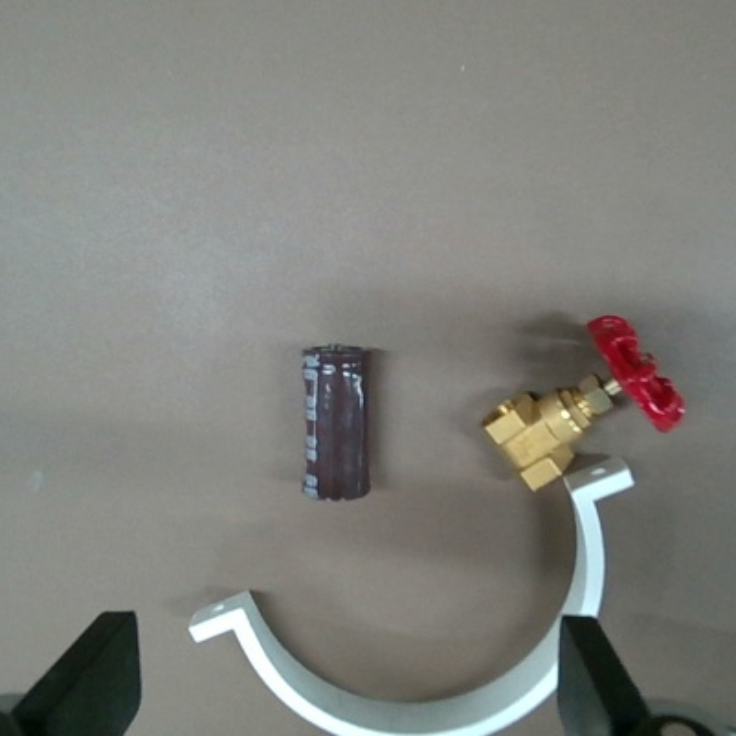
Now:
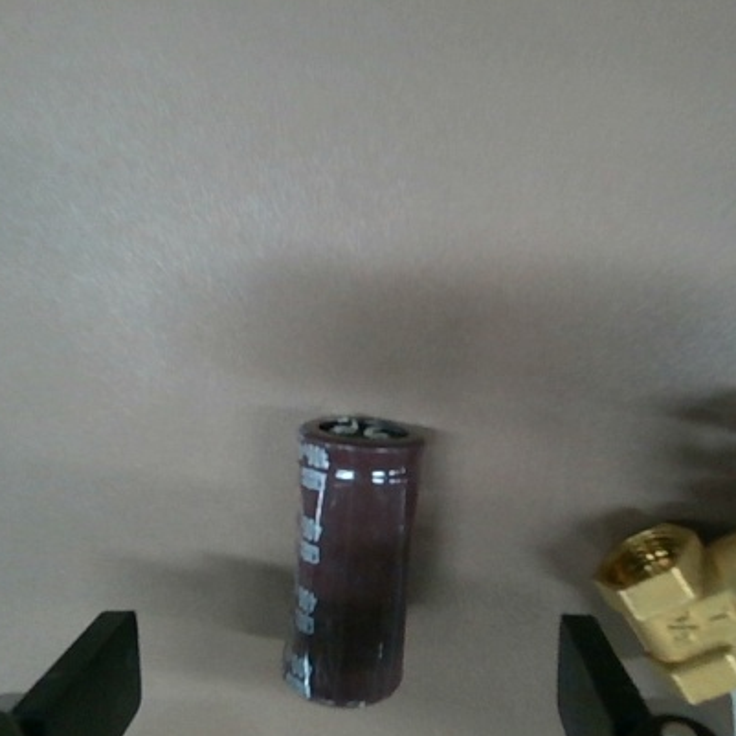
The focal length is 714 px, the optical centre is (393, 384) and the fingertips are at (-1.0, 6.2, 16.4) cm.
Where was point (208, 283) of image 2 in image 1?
[244, 275]
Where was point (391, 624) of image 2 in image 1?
[360, 452]
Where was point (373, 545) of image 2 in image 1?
[345, 407]
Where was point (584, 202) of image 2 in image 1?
[454, 211]
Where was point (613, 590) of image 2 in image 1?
[484, 428]
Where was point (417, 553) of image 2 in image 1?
[377, 420]
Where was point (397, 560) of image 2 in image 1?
[359, 415]
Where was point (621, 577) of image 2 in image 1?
[487, 420]
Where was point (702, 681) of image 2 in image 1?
[536, 476]
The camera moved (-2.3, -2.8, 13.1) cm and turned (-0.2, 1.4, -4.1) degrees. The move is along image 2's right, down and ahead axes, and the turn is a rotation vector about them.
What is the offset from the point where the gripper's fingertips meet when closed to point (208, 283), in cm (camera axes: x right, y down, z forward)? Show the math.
Same point in image 1: (244, 275)
Lens distortion: small
Without the rotation = (244, 275) rotated by (0.2, -1.4, 4.1) degrees = (234, 261)
Parallax in x = 234 - 208 = 26 px
Pixels from centre = 234 - 393 = -159 px
Depth = (focal length * move right - pixels from centre * move ahead) / parallax = (714 * (-2.3) - (-159) * 13.1) / 26 = (-1642.2 - (-2082.9)) / 26 = 440.7 / 26 = 16.9 cm
Right of the camera = (x - centre x) * depth / focal length = (208 - 393) * 16.9 / 714 = -4.4 cm
Down from the camera = (y - centre y) * depth / focal length = (283 - 384) * 16.9 / 714 = -2.4 cm
Offset = (right, down, depth) - fingertips = (-4.4, -2.4, 16.9) - (-1.0, 6.2, 16.4) = (-3.4, -8.6, 0.5) cm
Between the fingers? no
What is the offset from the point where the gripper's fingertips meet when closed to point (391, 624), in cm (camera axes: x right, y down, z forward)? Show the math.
Same point in image 1: (360, 452)
Lens distortion: small
Without the rotation = (360, 452) rotated by (0.2, -1.4, 4.1) degrees = (338, 446)
Parallax in y = 446 - 624 = -178 px
Pixels from centre = 446 - 384 = 62 px
Depth = (focal length * move down - pixels from centre * move ahead) / parallax = (714 * (-2.8) - 62 * 13.1) / (-178) = (-1999.2 - 812.2) / (-178) = -2811.4 / (-178) = 15.8 cm
Right of the camera = (x - centre x) * depth / focal length = (391 - 393) * 15.8 / 714 = 0.0 cm
Down from the camera = (y - centre y) * depth / focal length = (624 - 384) * 15.8 / 714 = 5.3 cm
Offset = (right, down, depth) - fingertips = (0.0, 5.3, 15.8) - (-1.0, 6.2, 16.4) = (1.0, -0.9, -0.6) cm
Between the fingers? yes
